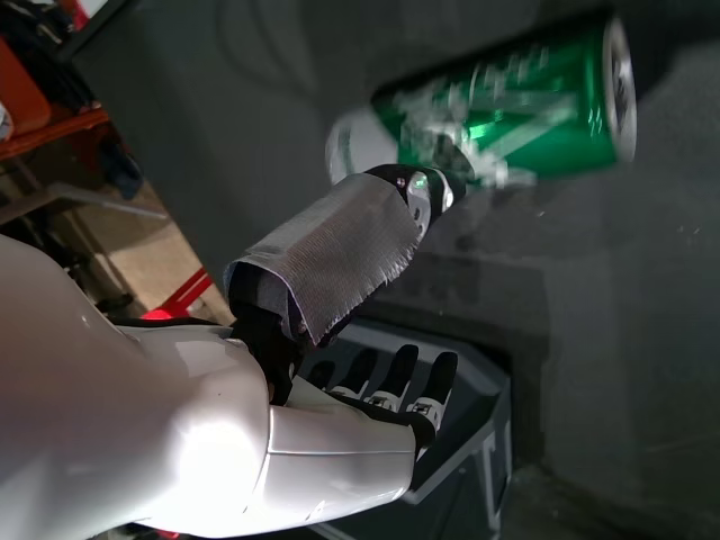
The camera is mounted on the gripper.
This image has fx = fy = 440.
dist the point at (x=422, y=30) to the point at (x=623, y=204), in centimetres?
12.2 cm
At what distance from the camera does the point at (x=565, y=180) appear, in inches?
8.2 in
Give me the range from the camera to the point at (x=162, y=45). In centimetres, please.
29.0 cm
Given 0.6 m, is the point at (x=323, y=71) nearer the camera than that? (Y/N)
Y
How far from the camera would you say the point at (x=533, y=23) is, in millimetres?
178 mm
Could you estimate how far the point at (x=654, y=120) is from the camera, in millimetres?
176 mm
